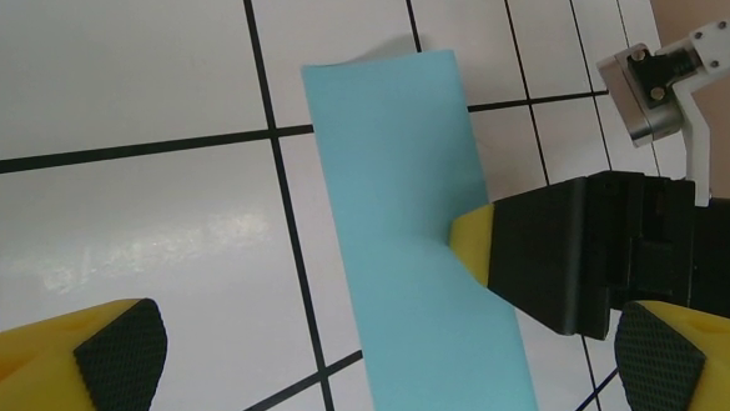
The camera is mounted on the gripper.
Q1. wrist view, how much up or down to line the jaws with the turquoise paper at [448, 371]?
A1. 13.9 centimeters down.

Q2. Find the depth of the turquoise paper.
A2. 24.5 centimeters.

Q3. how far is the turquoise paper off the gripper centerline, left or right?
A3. 3.1 centimeters to the right.

